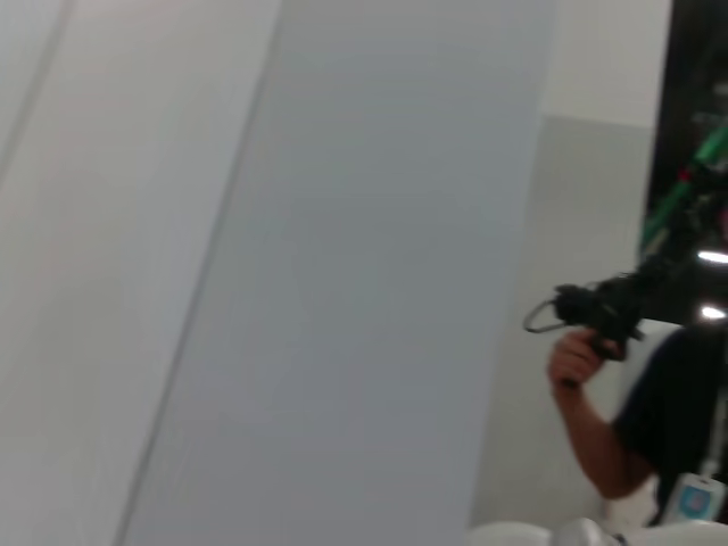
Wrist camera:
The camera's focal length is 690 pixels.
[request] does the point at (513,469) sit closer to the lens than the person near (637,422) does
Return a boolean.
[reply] False
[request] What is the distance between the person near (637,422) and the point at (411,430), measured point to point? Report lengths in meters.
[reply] 0.506 meters
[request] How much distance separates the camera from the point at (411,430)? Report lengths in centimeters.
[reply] 80.2 centimeters
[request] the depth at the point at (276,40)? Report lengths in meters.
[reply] 0.972 meters
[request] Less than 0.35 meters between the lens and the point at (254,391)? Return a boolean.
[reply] False
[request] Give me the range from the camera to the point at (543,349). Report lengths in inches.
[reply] 69.0 inches
